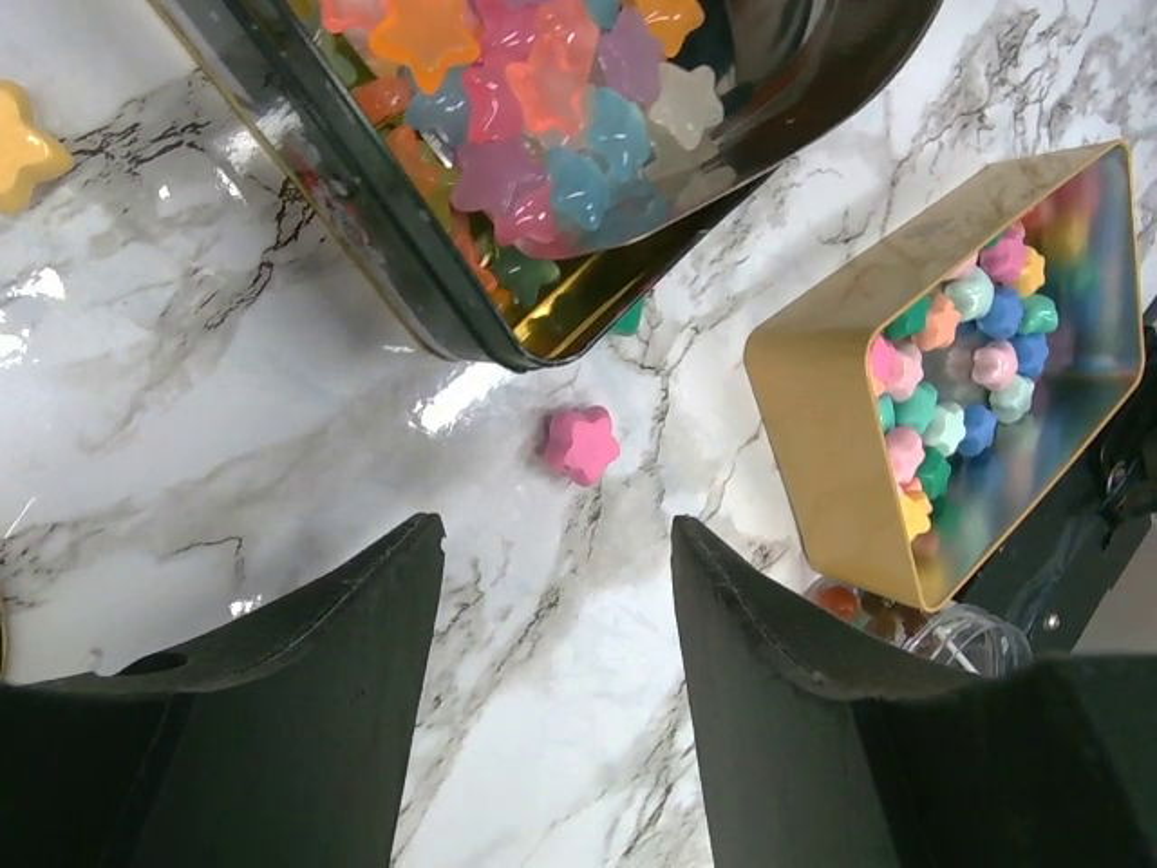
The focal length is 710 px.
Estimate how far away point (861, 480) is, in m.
0.240
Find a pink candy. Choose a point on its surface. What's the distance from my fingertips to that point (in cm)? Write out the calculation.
Where the fingertips would meet: at (552, 532), depth ≈ 14.9 cm
Pink candy: at (581, 451), depth ≈ 20.6 cm
Forward = object depth - fingertip depth = 20.6 - 14.9 = 5.7 cm
Right of the fingertips ≈ 0.6 cm
Down from the fingertips ≈ -1.6 cm
Straight-line distance = sqrt(forward^2 + right^2 + down^2) = sqrt(5.7^2 + 0.6^2 + (-1.6)^2) = 6.0 cm
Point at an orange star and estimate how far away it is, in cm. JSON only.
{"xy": [33, 158], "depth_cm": 13.0}
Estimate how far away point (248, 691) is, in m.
0.065
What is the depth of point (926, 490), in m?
0.304
